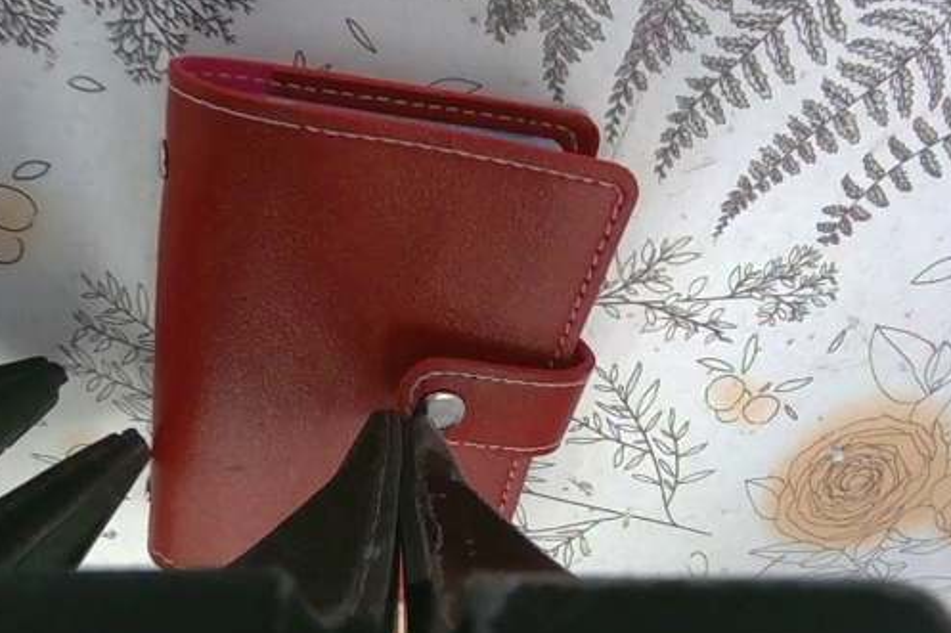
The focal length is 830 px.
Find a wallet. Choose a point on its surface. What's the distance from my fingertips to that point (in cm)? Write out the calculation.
Where the fingertips would meet: at (403, 434), depth ≈ 14.9 cm
Wallet: at (391, 226), depth ≈ 13.8 cm
Ahead = object depth − fingertip depth = 13.8 − 14.9 = -1.1 cm
Right of the fingertips ≈ -0.2 cm
Down from the fingertips ≈ -3.6 cm
Distance = √(ahead² + right² + down²) = √((-1.1)² + (-0.2)² + (-3.6)²) = 3.8 cm
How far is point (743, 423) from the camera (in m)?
0.186
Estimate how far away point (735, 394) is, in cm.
18.2
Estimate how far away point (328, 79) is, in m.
0.138
